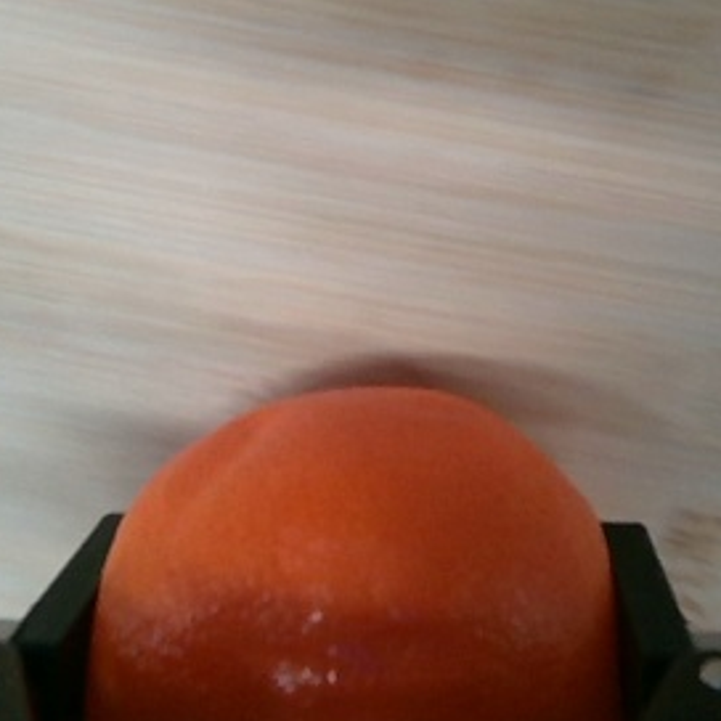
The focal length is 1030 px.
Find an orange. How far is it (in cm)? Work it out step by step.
Position in the image: (356, 621)
Edge pixels: (96, 610), (613, 610)
Apparent size = 613 - 96 = 517 px
True size ≈ 6.3 cm
Distance from the camera = focal length × true size / apparent size = 1030 × 6.3 / 517 = 12.6 cm
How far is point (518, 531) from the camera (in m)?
0.125
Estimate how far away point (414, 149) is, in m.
0.151
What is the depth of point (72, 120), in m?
0.152
